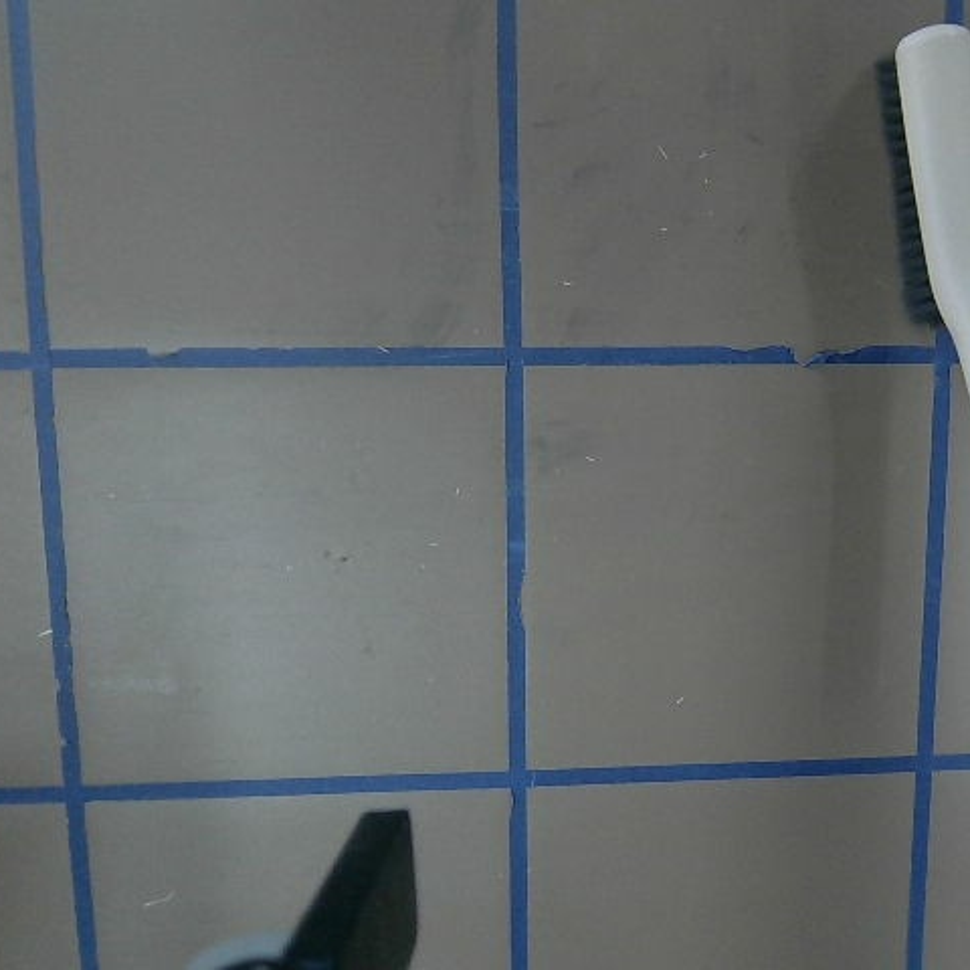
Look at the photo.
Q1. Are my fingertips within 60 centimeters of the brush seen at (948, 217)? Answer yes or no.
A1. yes

